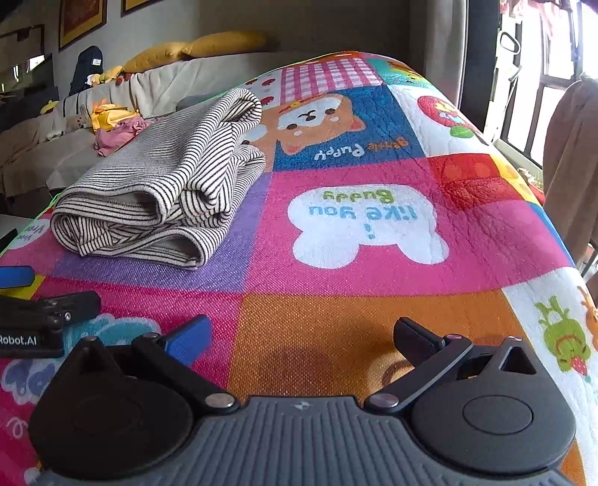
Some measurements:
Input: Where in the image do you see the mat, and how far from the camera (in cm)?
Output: [336, 336], 15.3 centimetres
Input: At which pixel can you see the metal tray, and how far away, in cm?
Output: No metal tray in view, so I can't say.
